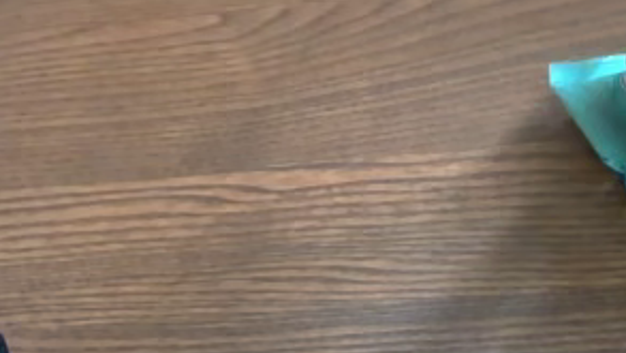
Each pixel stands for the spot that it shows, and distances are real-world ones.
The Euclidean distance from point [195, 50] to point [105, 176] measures 9.1 cm.
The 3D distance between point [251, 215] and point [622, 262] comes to 14.9 cm.
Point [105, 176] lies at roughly 32.4 cm from the camera.
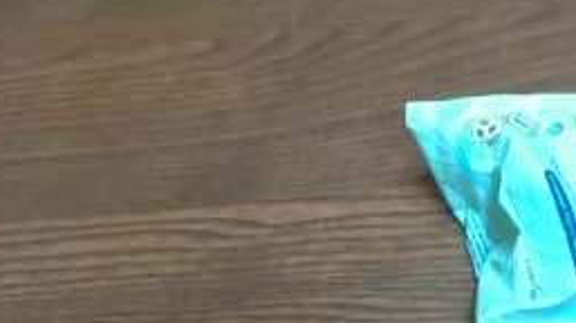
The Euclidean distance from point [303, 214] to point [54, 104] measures 15.7 cm.
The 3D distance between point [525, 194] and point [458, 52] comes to 12.6 cm.
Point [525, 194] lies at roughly 25.3 cm from the camera.
